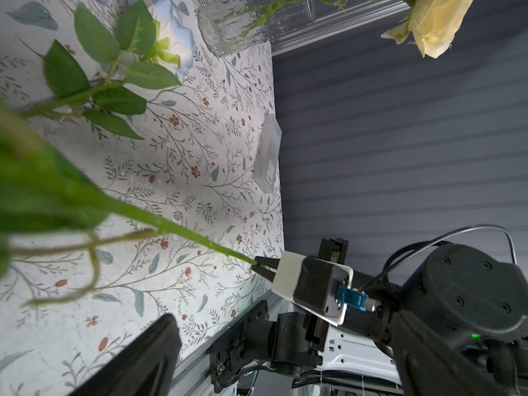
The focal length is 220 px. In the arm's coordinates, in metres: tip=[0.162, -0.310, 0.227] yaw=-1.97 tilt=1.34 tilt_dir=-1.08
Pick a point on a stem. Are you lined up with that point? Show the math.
Stem: at (189, 236)
Going straight down, the gripper lands at: (18, 312)
Gap right in the picture ≈ 0.152 m
Gap up in the picture ≈ 0.085 m
Picture right, in the arm's axes = (cos(yaw), sin(yaw)) = (cos(-1.97), sin(-1.97)) = (-0.389, -0.921)
Picture up, in the arm's axes = (-sin(yaw), cos(yaw)) = (0.921, -0.389)
Move = gap right × picture right + gap up × picture up = 0.152 × (-0.389, -0.921) + 0.085 × (0.921, -0.389) = (0.019, -0.173) m
Goal = tip + move = (0.162, -0.310) + (0.019, -0.173) = (0.181, -0.483) m
Distance to move = √(0.019² + (-0.173)²) = 0.174 m
Lined up (within 0.02 m)? 0.174 ≥ 0.02, so no
